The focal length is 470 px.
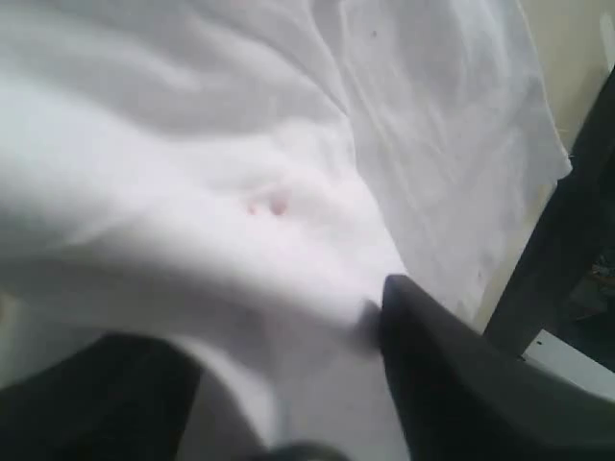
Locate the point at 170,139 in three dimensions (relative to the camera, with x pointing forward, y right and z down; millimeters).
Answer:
(137, -39, -20)

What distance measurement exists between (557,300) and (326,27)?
404mm

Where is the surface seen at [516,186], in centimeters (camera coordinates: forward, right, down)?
(30.2, 13.4, -1.4)

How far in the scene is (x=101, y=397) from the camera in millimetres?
73

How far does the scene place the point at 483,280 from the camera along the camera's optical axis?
304 millimetres

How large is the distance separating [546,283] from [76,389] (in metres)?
0.422

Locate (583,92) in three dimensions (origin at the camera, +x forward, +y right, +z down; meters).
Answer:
(0.349, 0.203, -0.085)

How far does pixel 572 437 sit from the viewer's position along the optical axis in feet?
0.199

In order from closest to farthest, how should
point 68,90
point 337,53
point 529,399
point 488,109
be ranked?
1. point 529,399
2. point 68,90
3. point 337,53
4. point 488,109

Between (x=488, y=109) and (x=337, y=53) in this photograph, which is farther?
(x=488, y=109)

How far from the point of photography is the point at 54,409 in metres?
0.069

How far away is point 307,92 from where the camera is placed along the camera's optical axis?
6.52 inches

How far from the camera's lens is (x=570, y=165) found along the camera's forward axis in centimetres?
32.7

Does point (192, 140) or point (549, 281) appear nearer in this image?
point (192, 140)

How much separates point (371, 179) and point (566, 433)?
15.4 cm

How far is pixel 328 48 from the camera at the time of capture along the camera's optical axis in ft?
0.568

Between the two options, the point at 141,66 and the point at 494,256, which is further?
the point at 494,256

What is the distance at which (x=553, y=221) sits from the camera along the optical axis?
1.178 ft

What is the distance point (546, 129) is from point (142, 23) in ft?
0.846

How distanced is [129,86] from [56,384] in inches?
3.23

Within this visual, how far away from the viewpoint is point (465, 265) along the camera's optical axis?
282 millimetres

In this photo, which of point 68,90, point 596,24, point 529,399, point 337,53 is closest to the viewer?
point 529,399

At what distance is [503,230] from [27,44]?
27.7 centimetres
